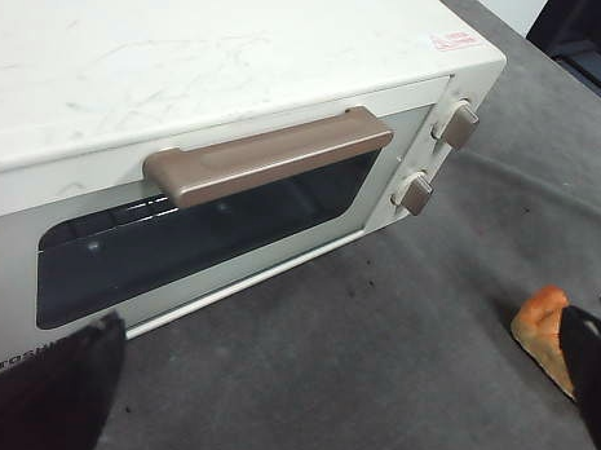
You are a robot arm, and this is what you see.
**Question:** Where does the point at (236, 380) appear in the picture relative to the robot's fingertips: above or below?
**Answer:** below

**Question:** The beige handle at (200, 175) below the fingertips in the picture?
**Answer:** no

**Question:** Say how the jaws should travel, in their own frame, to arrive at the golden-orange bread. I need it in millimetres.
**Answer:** right by 160; down by 216; forward by 320

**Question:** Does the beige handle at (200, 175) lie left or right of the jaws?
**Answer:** left

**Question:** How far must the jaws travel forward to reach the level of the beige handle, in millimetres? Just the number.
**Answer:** 135

